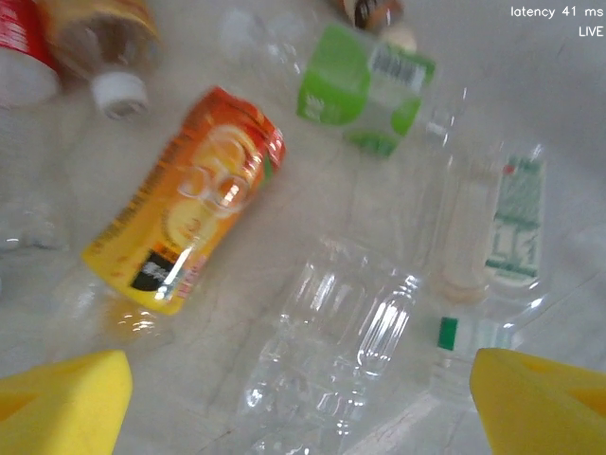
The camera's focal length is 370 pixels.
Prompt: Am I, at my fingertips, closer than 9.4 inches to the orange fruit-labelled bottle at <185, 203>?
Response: yes

